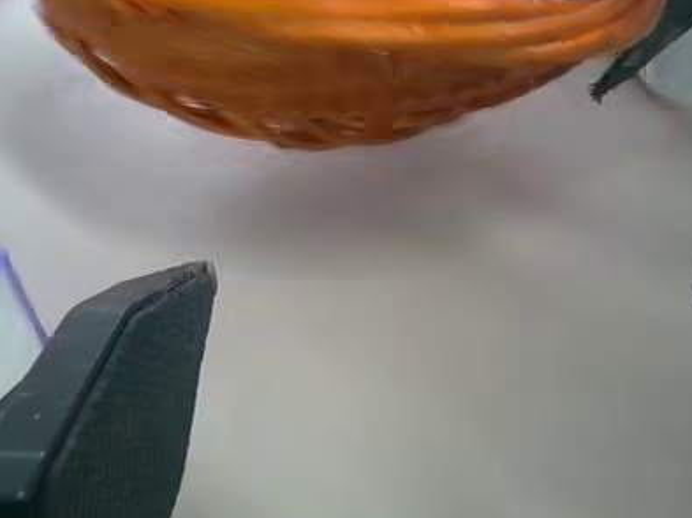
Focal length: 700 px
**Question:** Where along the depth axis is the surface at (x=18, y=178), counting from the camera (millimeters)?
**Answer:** roughly 292 millimeters

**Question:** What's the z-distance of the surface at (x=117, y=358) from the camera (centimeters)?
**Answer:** roughly 6.9 centimeters

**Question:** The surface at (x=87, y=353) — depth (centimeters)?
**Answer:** roughly 6.9 centimeters

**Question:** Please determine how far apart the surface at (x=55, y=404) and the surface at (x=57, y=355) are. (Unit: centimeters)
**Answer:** roughly 0.7 centimeters

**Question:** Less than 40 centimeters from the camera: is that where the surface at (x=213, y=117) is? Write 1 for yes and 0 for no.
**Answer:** 1

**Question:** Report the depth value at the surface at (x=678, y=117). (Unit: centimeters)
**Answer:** roughly 31.5 centimeters

